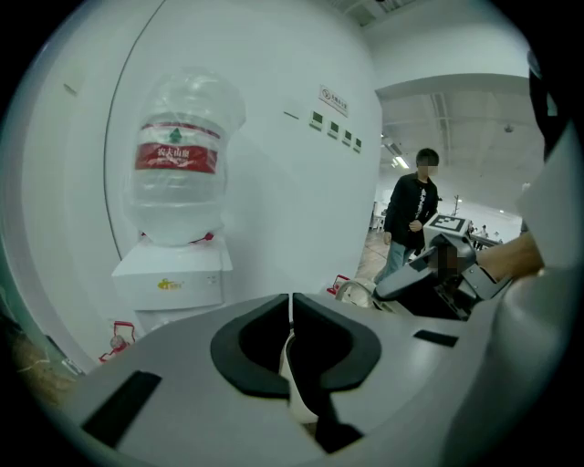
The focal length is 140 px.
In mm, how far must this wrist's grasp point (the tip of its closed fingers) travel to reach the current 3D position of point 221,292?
267

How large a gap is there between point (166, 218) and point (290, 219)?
1.605ft

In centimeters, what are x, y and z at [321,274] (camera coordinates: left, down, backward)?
(-20.0, 28.7, -89.2)

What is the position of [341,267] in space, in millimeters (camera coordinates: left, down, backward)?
(-386, 282, -1015)

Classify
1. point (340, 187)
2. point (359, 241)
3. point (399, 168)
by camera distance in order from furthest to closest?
point (399, 168) → point (359, 241) → point (340, 187)

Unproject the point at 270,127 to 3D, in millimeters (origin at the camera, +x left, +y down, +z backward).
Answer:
(87, -426, -478)

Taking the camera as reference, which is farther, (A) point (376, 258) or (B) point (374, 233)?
(B) point (374, 233)

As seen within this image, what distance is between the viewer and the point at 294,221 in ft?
2.17

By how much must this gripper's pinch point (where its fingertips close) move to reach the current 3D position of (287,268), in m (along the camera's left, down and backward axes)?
(0.030, 0.145, -0.610)

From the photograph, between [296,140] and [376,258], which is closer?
[296,140]

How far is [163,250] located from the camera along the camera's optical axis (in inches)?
10.07

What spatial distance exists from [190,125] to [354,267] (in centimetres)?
132.3

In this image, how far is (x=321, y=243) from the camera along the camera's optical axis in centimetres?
81.0

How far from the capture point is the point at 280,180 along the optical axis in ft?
1.87

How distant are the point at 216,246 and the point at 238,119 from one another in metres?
0.34

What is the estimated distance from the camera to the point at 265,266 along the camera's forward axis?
0.64 metres

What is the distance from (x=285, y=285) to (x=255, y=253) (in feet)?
0.92

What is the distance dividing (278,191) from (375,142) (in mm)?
941

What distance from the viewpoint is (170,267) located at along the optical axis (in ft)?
0.74

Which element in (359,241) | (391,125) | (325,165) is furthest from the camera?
(391,125)

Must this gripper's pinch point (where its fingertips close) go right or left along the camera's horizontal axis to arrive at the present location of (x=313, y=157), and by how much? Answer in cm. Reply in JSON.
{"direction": "right", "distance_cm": 9.7}

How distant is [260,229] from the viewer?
58.3 cm

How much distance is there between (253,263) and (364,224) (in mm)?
901

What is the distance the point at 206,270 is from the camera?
0.26m

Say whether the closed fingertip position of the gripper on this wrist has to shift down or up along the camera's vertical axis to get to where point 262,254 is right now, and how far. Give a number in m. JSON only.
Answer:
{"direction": "down", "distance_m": 0.055}

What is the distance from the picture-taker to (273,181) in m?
0.55

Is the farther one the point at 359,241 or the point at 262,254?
the point at 359,241
